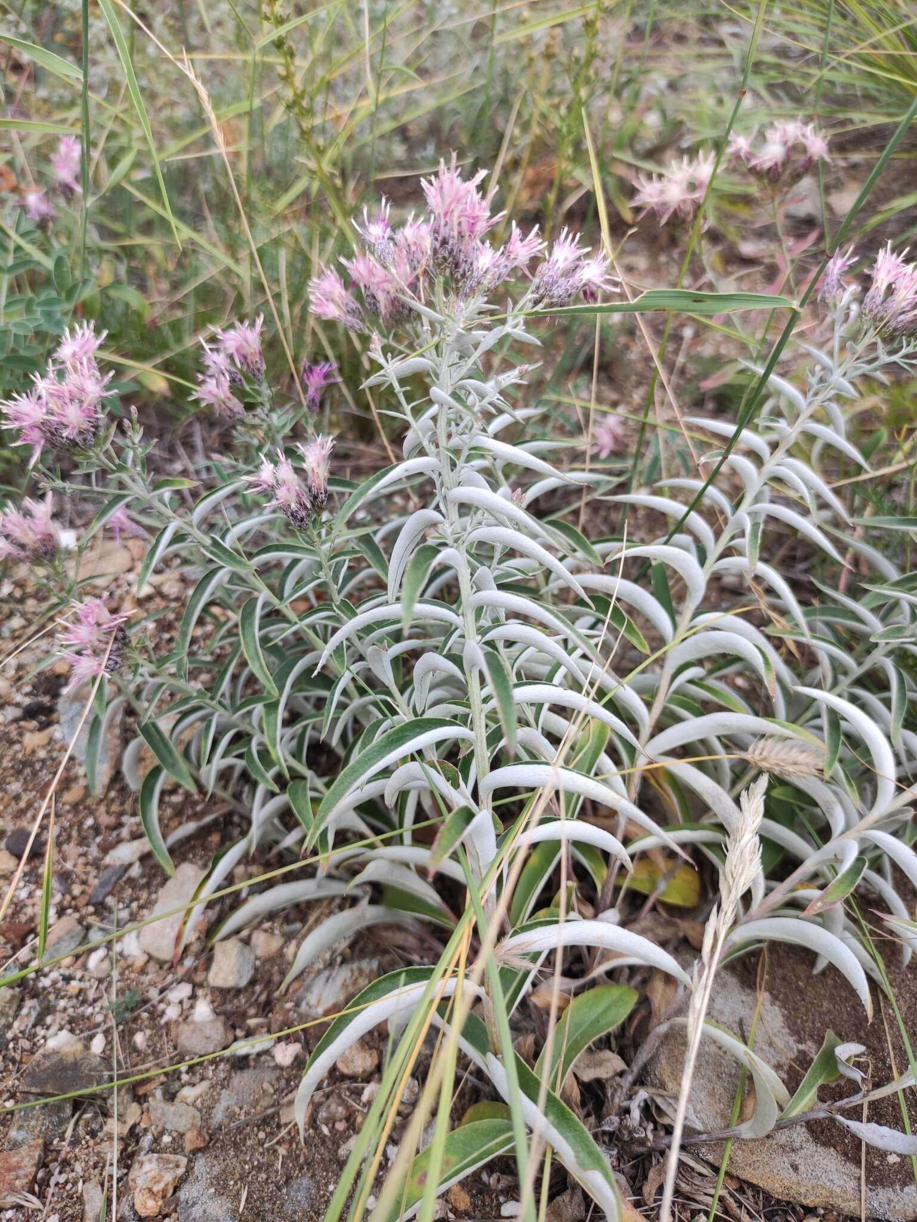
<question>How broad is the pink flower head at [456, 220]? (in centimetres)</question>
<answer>I'd say 1.9 centimetres.</answer>
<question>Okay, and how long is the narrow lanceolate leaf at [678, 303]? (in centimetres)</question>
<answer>It comes to about 7.4 centimetres.</answer>
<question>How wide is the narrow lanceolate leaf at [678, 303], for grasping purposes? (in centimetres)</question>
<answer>I'd estimate 0.7 centimetres.</answer>
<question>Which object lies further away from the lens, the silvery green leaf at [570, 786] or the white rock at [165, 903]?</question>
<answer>The more distant is the white rock.</answer>
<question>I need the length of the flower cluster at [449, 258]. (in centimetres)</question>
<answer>I'd guess 8.2 centimetres.</answer>
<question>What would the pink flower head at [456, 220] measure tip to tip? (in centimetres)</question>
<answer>Somewhere around 3.6 centimetres.</answer>
